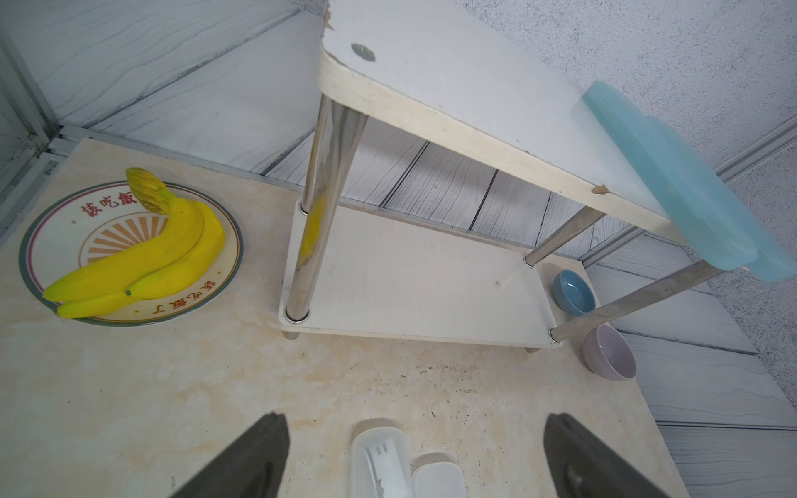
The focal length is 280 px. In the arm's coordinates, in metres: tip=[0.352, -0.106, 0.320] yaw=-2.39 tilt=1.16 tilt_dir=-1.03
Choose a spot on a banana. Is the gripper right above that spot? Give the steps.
Banana: pixel (164, 282)
Spot straight below the gripper: (290, 466)
Gap right in the image ≈ -0.173 m
Gap up in the image ≈ 0.148 m
Image right, in the arm's axes = (cos(yaw), sin(yaw)) = (cos(-2.39), sin(-2.39)) = (-0.731, -0.683)
Image up, in the arm's axes = (-sin(yaw), cos(yaw)) = (0.683, -0.731)
Move = gap right * image right + gap up * image up = -0.173 * (-0.731, -0.683) + 0.148 * (0.683, -0.731) = (0.228, 0.010) m
Target = tip + move = (0.352, -0.106) + (0.228, 0.010) = (0.580, -0.096) m
Length of the move = sqrt(0.228^2 + 0.010^2) = 0.228 m
Lined up (within 0.02 m)? 0.228 >= 0.02, so no
